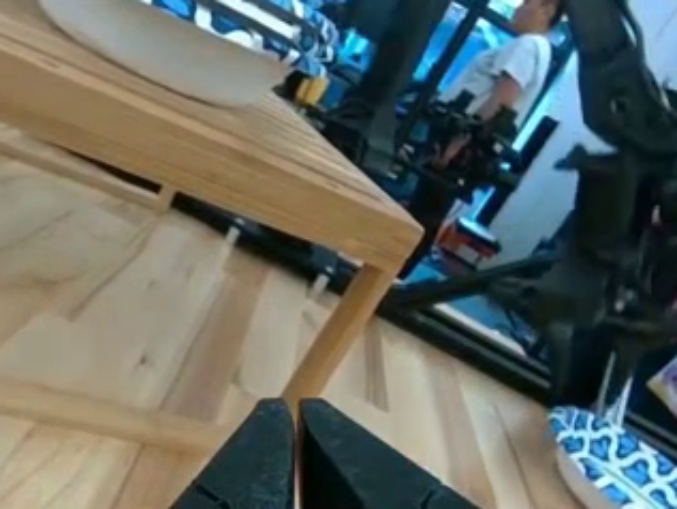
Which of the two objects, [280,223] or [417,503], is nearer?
[417,503]

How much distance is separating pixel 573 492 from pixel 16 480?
19.46 inches

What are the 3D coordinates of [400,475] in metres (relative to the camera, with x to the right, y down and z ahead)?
(0.007, 0.025, 0.078)

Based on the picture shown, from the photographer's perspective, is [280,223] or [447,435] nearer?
[280,223]

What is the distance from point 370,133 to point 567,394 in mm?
367

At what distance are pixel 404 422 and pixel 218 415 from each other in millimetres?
193

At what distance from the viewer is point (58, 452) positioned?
13.01 inches

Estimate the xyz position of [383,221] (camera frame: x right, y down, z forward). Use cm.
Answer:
(2.1, -1.6, 36.4)

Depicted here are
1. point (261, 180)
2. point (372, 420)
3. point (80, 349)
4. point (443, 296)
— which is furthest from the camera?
point (443, 296)

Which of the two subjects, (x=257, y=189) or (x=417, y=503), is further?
(x=257, y=189)

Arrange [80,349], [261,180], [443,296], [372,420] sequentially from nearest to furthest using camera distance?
[261,180] < [80,349] < [372,420] < [443,296]

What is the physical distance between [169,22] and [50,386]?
0.683ft

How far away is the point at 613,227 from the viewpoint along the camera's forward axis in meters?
0.633

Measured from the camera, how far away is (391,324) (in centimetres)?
79.5

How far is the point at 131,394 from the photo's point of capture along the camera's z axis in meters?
0.407

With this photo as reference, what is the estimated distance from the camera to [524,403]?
79.1 centimetres

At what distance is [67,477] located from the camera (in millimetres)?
319

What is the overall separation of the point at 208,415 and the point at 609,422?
0.457 m

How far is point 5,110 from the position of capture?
0.879ft

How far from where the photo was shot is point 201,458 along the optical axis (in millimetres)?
391

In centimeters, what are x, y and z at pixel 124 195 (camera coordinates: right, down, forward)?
(-22.6, -6.2, 71.2)

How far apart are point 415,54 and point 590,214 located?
23.8 centimetres

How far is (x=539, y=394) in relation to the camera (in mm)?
828
